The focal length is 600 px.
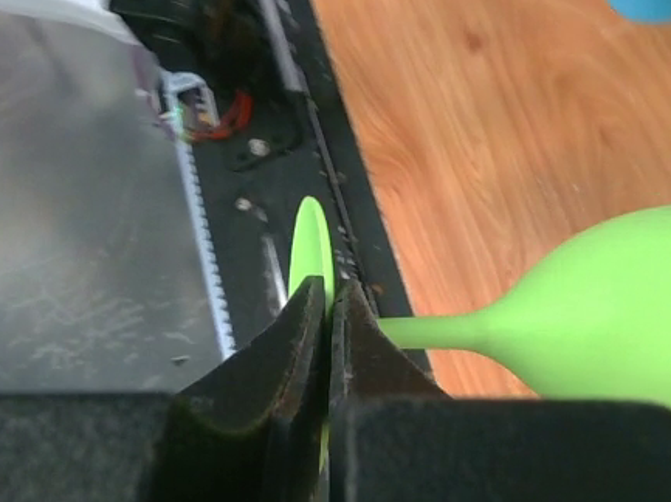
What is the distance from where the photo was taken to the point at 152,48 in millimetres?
441

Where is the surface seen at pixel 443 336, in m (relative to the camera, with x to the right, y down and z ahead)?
(0.030, 0.024, 0.168)

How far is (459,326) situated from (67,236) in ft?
1.689

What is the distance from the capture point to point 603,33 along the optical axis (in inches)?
16.82

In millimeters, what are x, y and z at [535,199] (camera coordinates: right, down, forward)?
(143, -37, 425)

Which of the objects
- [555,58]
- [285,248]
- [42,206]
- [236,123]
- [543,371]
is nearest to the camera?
[543,371]

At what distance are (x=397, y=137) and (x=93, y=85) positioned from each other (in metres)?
0.342

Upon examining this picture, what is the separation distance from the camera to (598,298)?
0.523ft

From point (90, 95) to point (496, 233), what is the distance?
0.440 metres

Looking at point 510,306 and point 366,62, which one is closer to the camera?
point 510,306

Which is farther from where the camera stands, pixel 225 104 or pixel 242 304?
pixel 225 104

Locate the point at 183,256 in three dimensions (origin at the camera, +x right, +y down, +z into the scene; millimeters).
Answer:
(-132, 4, 532)

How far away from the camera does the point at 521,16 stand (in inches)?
17.92

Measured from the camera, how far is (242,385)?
8.4cm

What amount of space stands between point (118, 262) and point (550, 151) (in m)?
0.387

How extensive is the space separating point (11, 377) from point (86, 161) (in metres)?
0.215

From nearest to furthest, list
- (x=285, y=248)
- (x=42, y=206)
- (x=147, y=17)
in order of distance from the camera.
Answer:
(x=147, y=17), (x=285, y=248), (x=42, y=206)

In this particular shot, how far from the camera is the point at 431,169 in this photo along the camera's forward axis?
1.510 feet

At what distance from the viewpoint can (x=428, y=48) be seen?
1.580 ft

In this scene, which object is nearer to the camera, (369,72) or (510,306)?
(510,306)

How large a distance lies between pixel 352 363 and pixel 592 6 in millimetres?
440

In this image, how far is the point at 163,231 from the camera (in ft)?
1.792

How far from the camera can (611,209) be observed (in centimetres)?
40.3
